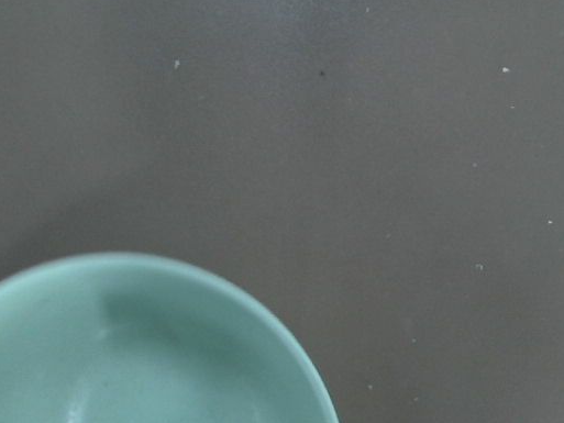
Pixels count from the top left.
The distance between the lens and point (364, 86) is twenty-one centimetres.
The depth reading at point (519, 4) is twenty-one centimetres.
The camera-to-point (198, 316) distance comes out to nineteen centimetres.
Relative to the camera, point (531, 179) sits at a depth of twenty centimetres.
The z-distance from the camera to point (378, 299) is twenty centimetres.
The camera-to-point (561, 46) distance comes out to twenty-one centimetres.
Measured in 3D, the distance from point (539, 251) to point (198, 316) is fourteen centimetres.
